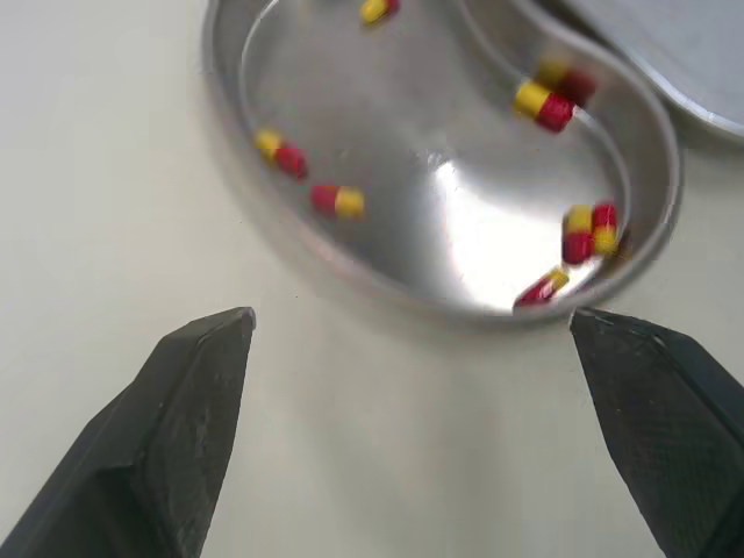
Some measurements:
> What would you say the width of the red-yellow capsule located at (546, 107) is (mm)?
12 mm or so.
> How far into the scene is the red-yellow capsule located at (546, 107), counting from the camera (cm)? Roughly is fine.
About 17 cm from the camera.
